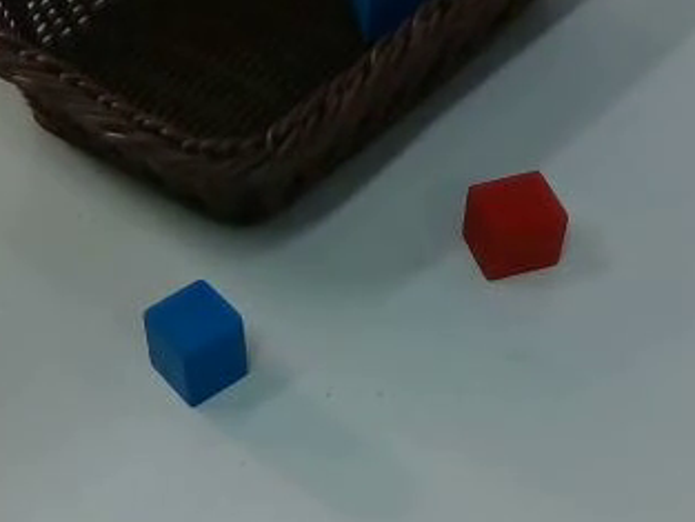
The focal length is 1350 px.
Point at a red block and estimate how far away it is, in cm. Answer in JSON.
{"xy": [518, 221], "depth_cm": 51.7}
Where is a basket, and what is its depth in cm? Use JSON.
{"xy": [163, 5], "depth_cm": 65.1}
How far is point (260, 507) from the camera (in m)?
0.47
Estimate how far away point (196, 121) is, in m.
0.59
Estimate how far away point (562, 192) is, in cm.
56.6
